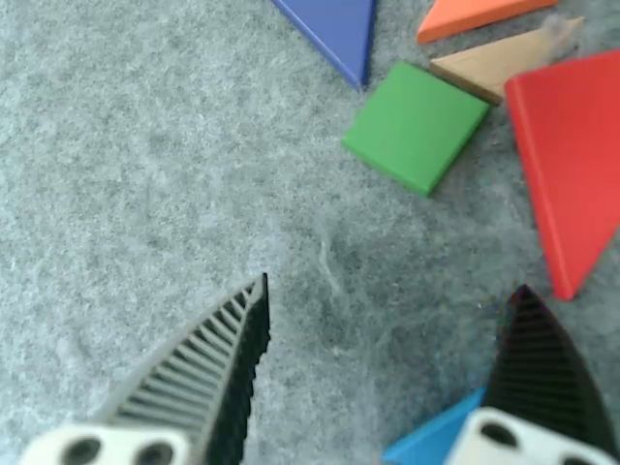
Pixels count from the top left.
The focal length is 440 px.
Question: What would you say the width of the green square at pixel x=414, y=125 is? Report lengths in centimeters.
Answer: 3.4 cm

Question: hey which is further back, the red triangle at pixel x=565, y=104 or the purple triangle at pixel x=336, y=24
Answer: the purple triangle

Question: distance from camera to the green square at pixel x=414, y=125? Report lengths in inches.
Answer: 5.6 in

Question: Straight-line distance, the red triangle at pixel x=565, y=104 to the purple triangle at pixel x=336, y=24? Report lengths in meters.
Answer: 0.080 m

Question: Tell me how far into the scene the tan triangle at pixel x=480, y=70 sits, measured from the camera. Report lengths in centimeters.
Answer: 14.3 cm

